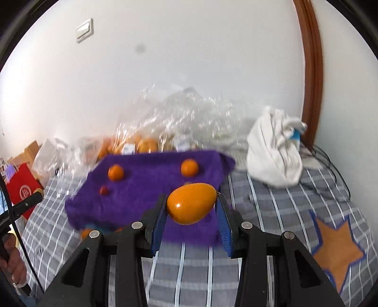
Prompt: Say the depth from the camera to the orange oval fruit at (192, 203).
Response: 10.1cm

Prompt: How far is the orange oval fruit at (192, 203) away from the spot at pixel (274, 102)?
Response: 49.0cm

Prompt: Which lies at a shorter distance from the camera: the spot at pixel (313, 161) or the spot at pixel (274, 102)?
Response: The spot at pixel (313, 161)

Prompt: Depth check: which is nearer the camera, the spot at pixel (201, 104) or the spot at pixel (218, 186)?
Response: The spot at pixel (218, 186)

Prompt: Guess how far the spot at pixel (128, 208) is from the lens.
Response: 26.8cm

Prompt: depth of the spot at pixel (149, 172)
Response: 35.6cm

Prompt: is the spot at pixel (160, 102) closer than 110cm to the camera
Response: Yep

